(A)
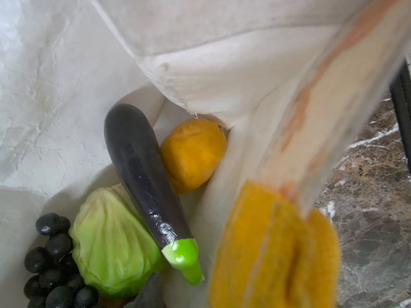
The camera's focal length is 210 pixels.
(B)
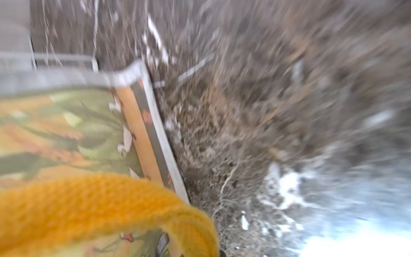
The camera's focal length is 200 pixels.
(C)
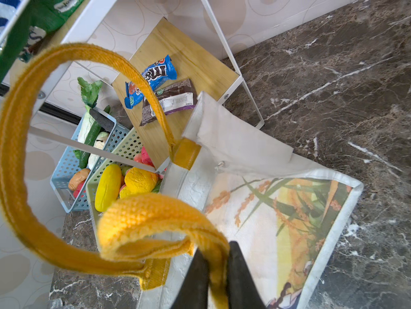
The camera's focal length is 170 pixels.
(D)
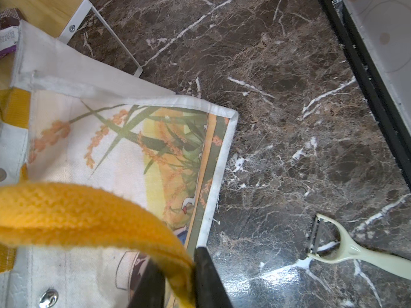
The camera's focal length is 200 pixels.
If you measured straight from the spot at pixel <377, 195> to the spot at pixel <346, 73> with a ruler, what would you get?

17.5 cm

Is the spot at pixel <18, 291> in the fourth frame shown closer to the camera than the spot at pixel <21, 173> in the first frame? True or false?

false

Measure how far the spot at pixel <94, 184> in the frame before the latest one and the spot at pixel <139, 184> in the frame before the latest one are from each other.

22.5 cm

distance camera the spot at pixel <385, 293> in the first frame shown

24.7 cm

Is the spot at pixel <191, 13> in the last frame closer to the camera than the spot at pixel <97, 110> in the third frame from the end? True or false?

false

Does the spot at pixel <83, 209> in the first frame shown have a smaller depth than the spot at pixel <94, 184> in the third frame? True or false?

true

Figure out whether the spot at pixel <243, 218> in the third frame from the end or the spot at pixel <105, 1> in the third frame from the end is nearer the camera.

the spot at pixel <243, 218> in the third frame from the end

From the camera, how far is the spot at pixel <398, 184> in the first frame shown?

25.3 cm

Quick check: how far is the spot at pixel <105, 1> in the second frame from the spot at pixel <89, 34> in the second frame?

5.7 cm

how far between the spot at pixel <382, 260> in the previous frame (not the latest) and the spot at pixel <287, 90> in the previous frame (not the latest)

33.3 cm

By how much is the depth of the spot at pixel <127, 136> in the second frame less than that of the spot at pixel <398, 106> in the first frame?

8.9 cm

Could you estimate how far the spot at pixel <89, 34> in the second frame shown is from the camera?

24.9 cm

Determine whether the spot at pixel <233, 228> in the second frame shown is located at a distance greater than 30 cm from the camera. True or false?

false

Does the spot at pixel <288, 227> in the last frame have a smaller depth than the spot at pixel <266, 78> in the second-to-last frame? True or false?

true

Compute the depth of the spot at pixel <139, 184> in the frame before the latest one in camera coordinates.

41.8 cm

